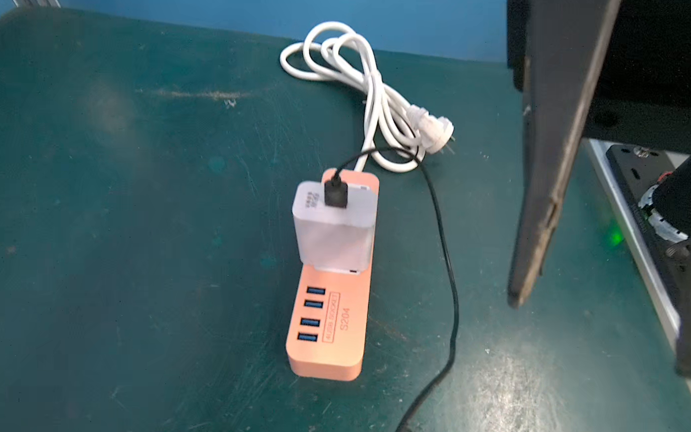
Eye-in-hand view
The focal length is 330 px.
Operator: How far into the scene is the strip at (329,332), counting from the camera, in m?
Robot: 0.21m.
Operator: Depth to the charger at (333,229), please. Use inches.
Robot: 8in.
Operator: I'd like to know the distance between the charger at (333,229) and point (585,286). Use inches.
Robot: 9in.
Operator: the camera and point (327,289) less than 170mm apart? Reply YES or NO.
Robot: NO.
